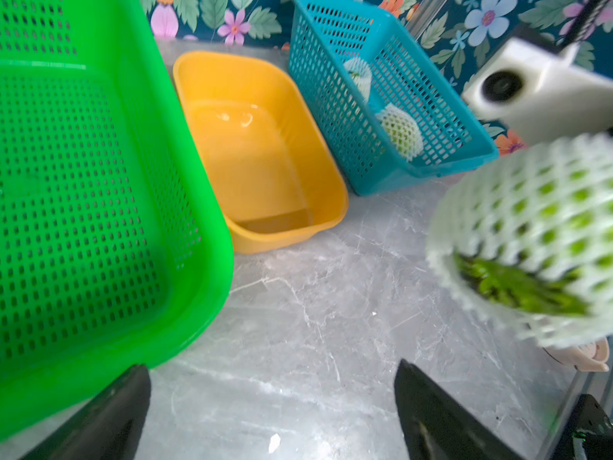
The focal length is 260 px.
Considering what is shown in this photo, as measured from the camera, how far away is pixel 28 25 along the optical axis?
23.6 cm

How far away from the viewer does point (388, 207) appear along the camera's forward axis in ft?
1.46

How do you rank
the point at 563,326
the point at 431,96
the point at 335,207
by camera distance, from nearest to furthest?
1. the point at 563,326
2. the point at 335,207
3. the point at 431,96

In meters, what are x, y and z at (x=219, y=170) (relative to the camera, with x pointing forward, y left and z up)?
(0.315, 0.112, 0.071)

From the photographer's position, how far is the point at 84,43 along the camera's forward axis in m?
0.27

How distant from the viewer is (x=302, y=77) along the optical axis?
0.45 m

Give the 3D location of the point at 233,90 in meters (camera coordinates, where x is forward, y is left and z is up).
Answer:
(0.358, 0.106, 0.186)

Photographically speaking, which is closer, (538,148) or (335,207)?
(538,148)

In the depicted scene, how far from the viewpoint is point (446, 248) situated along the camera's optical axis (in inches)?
5.36

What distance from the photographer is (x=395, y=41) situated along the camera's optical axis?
1.758ft

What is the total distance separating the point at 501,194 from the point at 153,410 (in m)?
0.15

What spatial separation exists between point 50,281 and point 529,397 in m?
0.59

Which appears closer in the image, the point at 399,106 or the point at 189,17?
the point at 189,17

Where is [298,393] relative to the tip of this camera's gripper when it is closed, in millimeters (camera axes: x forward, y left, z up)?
(154, -2, -97)

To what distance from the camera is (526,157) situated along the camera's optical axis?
0.13m

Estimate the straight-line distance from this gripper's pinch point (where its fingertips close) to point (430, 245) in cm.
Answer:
10.2

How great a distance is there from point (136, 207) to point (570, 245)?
1.003ft

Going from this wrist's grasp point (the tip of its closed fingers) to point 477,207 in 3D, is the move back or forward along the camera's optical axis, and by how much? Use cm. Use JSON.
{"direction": "forward", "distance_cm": 3.5}

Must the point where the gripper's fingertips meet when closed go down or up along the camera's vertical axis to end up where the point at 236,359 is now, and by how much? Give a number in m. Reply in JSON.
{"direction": "down", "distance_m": 0.063}

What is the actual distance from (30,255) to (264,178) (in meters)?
0.25

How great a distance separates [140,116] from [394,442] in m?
0.40

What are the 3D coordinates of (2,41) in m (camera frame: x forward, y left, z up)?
(0.233, 0.317, 0.185)

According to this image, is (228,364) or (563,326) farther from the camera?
(228,364)

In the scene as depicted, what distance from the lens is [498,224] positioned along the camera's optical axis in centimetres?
12.0

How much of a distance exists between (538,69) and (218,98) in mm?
335

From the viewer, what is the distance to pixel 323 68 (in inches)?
15.38

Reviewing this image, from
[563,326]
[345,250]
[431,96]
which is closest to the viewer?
[563,326]
